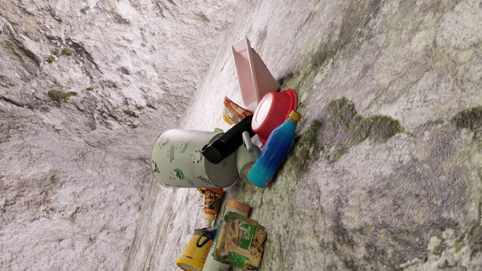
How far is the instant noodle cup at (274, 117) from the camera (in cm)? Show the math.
Edge pixels: (292, 89), (254, 132)
Actual span parallel to the image plane ≈ 17.5 cm
Span in the image = sqrt((292 - 254)^2 + (132 - 89)^2) = 57 px
Focal length ≈ 350 px
Depth = focal length * actual span / span in the image = 350 * 17.5 / 57 = 107.5 cm
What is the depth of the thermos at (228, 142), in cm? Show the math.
Edge pixels: (201, 152), (252, 116)
Actual span parallel to the image plane ≈ 19.7 cm
Span in the image = sqrt((252 - 201)^2 + (152 - 116)^2) = 62 px
Depth = focal length * actual span / span in the image = 350 * 19.7 / 62 = 111.2 cm
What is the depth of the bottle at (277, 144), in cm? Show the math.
Edge pixels: (297, 112), (254, 184)
Actual span parallel to the image plane ≈ 22.0 cm
Span in the image = sqrt((297 - 254)^2 + (184 - 112)^2) = 84 px
Depth = focal length * actual span / span in the image = 350 * 22.0 / 84 = 91.7 cm
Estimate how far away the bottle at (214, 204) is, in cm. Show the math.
Edge pixels: (215, 188), (206, 225)
Actual span parallel to the image plane ≈ 13.7 cm
Span in the image = sqrt((215 - 206)^2 + (225 - 188)^2) = 38 px
Depth = focal length * actual span / span in the image = 350 * 13.7 / 38 = 126.2 cm
